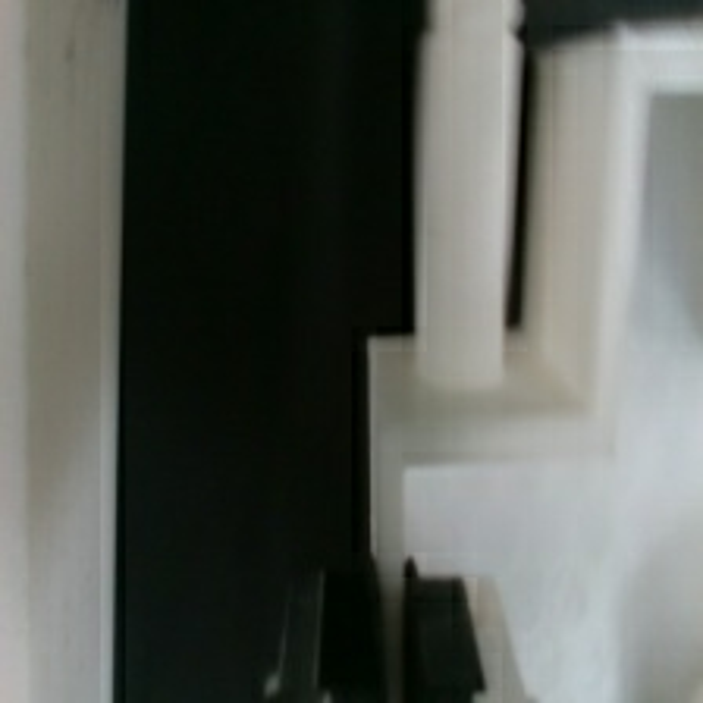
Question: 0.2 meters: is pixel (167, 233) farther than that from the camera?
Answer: no

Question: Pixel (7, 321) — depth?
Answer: 6.9 centimeters

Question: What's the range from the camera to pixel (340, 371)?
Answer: 11.0 centimeters

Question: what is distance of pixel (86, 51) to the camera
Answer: 8.1 centimeters

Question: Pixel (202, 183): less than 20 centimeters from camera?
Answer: yes

